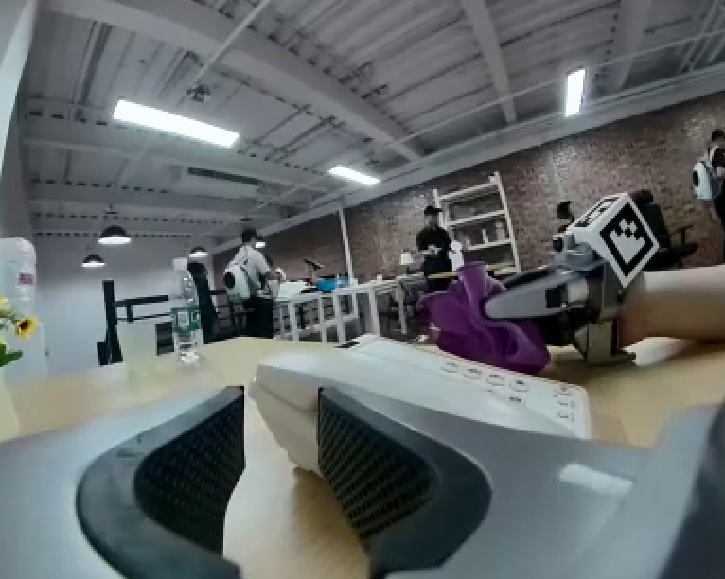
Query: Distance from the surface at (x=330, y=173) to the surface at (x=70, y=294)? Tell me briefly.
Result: Straight-line distance, the surface at (x=70, y=294) to the surface at (x=330, y=173): 17.3 ft.
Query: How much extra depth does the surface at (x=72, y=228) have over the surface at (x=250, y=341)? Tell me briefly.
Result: The range offset of the surface at (x=72, y=228) beyond the surface at (x=250, y=341) is 9.0 ft.
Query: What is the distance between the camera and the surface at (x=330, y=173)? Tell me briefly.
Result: The surface at (x=330, y=173) has a depth from the camera of 14.0 ft.
